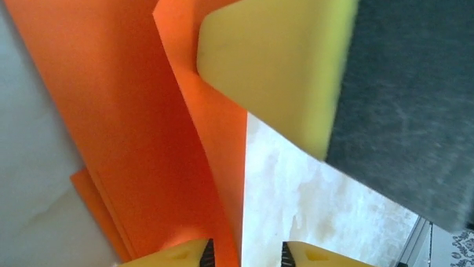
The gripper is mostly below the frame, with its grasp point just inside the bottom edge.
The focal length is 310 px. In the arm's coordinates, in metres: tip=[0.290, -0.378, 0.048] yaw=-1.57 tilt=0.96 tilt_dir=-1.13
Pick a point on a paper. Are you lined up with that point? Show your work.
Paper: at (118, 93)
Going straight down, the gripper lands at: (183, 231)
Error right in the picture ≈ -0.023 m
Error up in the picture ≈ 0.048 m
Picture right, in the arm's axes = (cos(yaw), sin(yaw)) = (cos(-1.57), sin(-1.57)) = (0.001, -1.000)
Picture up, in the arm's axes = (-sin(yaw), cos(yaw)) = (1.000, 0.001)
Move = error right × picture right + error up × picture up = -0.023 × (0.001, -1.000) + 0.048 × (1.000, 0.001) = (0.048, 0.023) m
Target = tip + move = (0.290, -0.378) + (0.048, 0.023) = (0.338, -0.355) m
Distance to move = √(0.048² + 0.023²) = 0.053 m
Lined up (within 0.02 m)? 0.053 ≥ 0.02, so no
